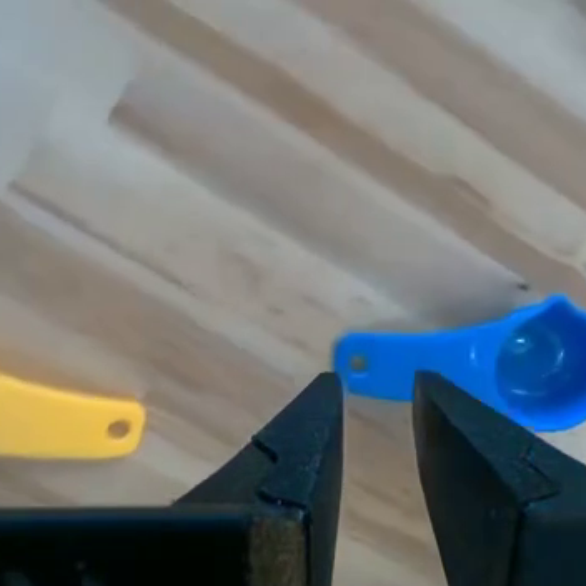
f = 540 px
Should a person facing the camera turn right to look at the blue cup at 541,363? No
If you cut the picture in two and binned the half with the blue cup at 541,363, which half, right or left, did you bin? Right
